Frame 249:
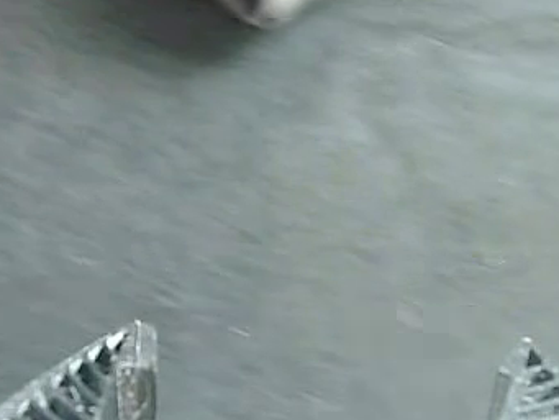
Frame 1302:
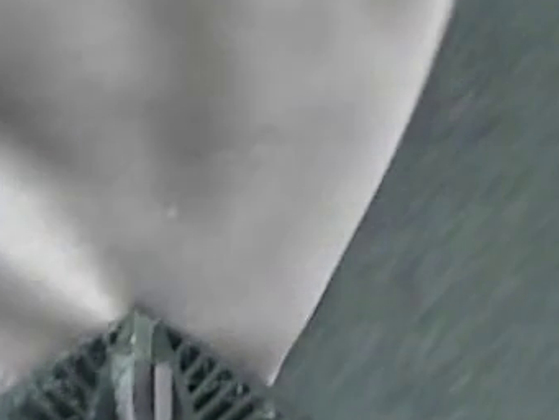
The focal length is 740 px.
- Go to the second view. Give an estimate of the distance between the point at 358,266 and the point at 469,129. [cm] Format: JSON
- {"estimate_cm": 2.6}
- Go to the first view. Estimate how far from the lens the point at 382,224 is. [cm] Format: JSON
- {"estimate_cm": 18.3}
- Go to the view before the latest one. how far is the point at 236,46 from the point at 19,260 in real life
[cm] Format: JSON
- {"estimate_cm": 7.3}
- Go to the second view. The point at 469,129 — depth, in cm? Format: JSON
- {"estimate_cm": 11.6}
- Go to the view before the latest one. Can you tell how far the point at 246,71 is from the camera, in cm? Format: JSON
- {"estimate_cm": 17.9}
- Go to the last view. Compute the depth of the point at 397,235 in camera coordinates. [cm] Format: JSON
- {"estimate_cm": 11.9}
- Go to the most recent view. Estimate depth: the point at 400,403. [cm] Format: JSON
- {"estimate_cm": 13.1}
